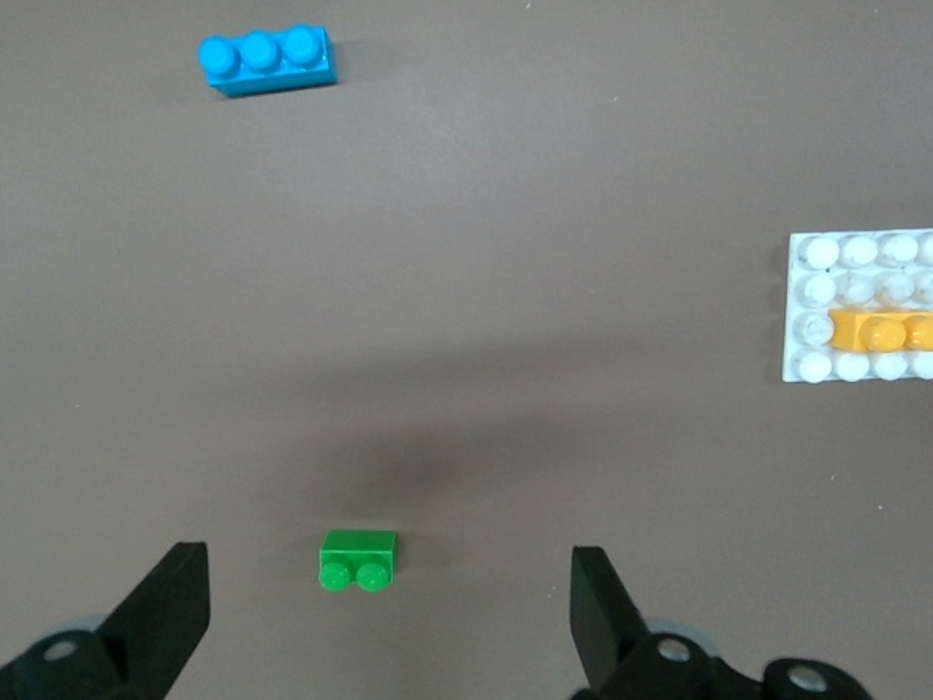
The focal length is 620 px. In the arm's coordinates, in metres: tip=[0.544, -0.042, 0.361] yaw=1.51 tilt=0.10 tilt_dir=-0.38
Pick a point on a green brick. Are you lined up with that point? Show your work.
Green brick: at (354, 556)
Where the gripper would land: (432, 320)
Offset right in the image ~ -0.069 m
Offset up in the image ~ -0.195 m
Image right, in the arm's axes = (cos(yaw), sin(yaw)) = (cos(1.51), sin(1.51)) = (0.061, 0.998)
Image up, in the arm's axes = (-sin(yaw), cos(yaw)) = (-0.998, 0.061)
Move = offset right * image right + offset up * image up = -0.069 * (0.061, 0.998) + (-0.195) * (-0.998, 0.061) = (0.190, -0.081) m
Target = tip + move = (0.544, -0.042) + (0.190, -0.081) = (0.734, -0.123) m
Distance to move = sqrt(0.190**2 + (-0.081)**2) = 0.207 m
Lined up (within 0.02 m)? 0.207 >= 0.02, so no
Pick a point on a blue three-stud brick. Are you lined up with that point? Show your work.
Blue three-stud brick: at (258, 62)
Where the gripper would land: (432, 320)
Offset right in the image ~ -0.123 m
Offset up in the image ~ 0.203 m
Image right, in the arm's axes = (cos(yaw), sin(yaw)) = (cos(1.51), sin(1.51)) = (0.061, 0.998)
Image up, in the arm's axes = (-sin(yaw), cos(yaw)) = (-0.998, 0.061)
Move = offset right * image right + offset up * image up = -0.123 * (0.061, 0.998) + 0.203 * (-0.998, 0.061) = (-0.210, -0.110) m
Target = tip + move = (0.544, -0.042) + (-0.210, -0.110) = (0.334, -0.152) m
Distance to move = sqrt((-0.210)**2 + (-0.110)**2) = 0.237 m
Lined up (within 0.02 m)? 0.237 >= 0.02, so no
